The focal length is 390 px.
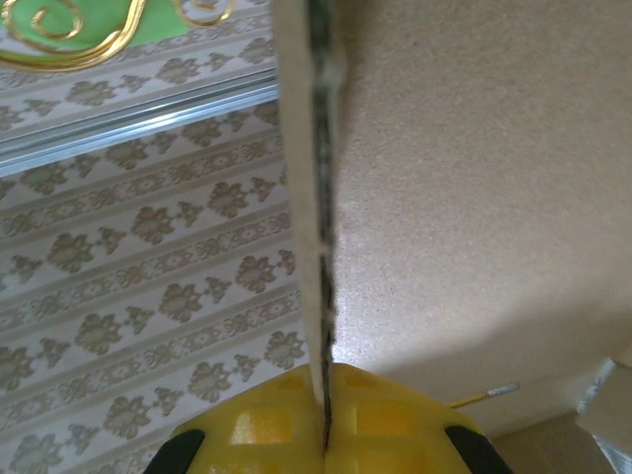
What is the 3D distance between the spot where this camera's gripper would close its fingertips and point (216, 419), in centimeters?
3.3

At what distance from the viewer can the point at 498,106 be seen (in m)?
0.064

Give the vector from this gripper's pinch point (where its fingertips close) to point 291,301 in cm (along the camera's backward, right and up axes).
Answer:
(-59.1, -4.9, -7.9)

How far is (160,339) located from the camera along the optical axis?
0.638 meters

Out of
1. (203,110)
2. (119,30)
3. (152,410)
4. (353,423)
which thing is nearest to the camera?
(353,423)

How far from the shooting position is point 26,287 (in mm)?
612

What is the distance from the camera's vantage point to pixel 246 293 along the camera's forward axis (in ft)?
2.208

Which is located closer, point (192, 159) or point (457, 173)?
point (457, 173)

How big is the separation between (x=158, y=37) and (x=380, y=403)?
0.261 m

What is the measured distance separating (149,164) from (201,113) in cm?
13.0

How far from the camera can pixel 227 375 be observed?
2.126 feet

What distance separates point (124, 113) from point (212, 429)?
2.301 ft

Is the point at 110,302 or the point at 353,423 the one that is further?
the point at 110,302

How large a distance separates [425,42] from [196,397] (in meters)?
0.686

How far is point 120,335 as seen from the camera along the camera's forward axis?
0.627 metres

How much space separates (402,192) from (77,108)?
0.688 metres

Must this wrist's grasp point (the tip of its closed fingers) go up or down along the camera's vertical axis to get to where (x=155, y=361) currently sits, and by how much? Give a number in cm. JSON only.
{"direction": "down", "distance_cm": 17.1}

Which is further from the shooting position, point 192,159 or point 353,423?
point 192,159

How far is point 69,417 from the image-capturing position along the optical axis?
0.597 metres

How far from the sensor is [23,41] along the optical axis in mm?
211

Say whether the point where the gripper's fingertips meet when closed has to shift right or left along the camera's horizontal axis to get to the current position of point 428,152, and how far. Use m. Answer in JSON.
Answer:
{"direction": "right", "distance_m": 0.018}

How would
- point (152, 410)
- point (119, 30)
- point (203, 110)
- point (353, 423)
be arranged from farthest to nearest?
1. point (203, 110)
2. point (152, 410)
3. point (119, 30)
4. point (353, 423)

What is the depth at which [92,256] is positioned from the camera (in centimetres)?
63.6

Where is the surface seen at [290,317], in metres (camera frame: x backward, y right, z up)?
(-0.680, -0.049, -0.142)

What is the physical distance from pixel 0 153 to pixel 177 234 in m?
0.294

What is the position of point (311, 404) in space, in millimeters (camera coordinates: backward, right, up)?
(-71, -1, -31)

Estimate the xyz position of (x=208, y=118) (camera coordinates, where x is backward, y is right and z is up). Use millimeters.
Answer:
(-704, -202, 217)
